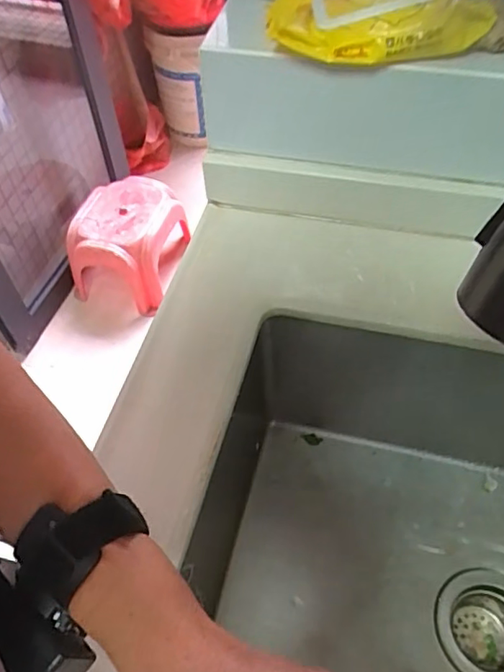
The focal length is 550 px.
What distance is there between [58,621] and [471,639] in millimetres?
484

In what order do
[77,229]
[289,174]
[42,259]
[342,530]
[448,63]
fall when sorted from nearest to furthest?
[448,63] < [289,174] < [342,530] < [77,229] < [42,259]

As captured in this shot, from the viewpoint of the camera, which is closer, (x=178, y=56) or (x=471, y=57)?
(x=471, y=57)

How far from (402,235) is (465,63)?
0.506 feet

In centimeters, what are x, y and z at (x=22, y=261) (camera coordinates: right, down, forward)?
(-66.4, -21.4, 159.6)

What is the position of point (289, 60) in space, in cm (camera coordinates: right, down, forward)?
(3.0, -22.7, 46.8)

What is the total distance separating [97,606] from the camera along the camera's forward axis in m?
0.227

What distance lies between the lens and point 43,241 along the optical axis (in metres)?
1.646

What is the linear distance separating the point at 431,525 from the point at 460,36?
457 mm

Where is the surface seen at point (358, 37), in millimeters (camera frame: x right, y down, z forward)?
(81, -227, 434)

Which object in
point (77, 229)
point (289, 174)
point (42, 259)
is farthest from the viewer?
point (42, 259)

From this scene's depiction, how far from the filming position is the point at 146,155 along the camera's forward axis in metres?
1.928

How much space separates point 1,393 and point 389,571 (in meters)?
0.453

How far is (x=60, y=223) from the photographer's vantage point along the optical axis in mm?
1686

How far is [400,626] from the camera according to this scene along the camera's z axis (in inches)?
20.84

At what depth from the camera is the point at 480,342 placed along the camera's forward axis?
1.550ft

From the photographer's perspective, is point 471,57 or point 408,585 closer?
point 471,57

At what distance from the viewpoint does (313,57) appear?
45.4 centimetres

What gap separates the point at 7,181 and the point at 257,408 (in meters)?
1.205

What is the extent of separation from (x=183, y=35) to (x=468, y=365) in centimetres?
154.0

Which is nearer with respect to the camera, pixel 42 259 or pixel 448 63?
pixel 448 63

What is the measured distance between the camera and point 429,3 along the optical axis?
17.20 inches

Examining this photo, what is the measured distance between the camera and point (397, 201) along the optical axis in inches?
20.74
